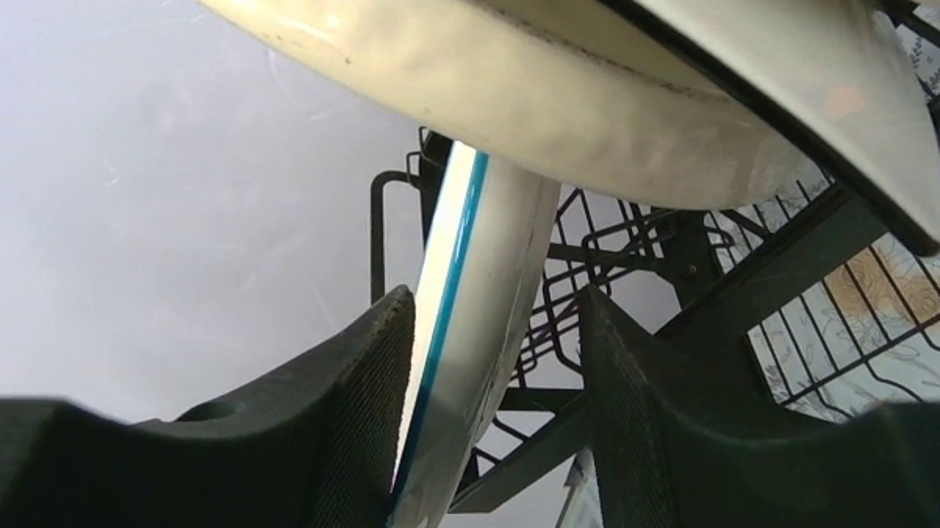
1. In this wrist-cam shot, is the cream plate located at (787,33) right of the fingers? Return a boolean.
True
